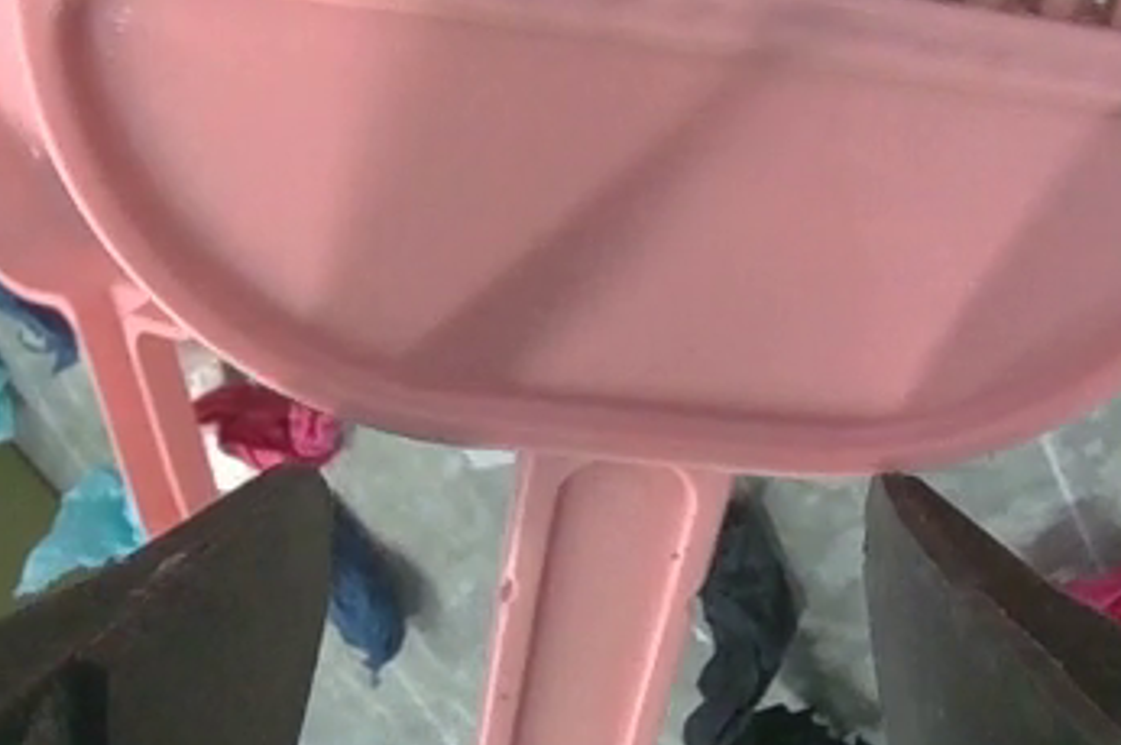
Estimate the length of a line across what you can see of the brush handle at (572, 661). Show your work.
Actual size: about 2.1 cm
Endpoints: (492, 648), (671, 677)
Size in the image = sqrt((671 - 492)^2 + (677 - 648)^2) = 181 px
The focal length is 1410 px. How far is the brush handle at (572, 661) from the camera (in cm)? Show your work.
Distance = focal length * actual size / size in the image = 1410 * 2.1 / 181 = 16.4 cm
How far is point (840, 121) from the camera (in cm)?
12.4
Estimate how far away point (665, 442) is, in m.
0.140
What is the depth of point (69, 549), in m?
0.496
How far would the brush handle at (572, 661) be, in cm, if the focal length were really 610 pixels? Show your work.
Distance = focal length * actual size / size in the image = 610 * 2.1 / 181 = 7.1 cm
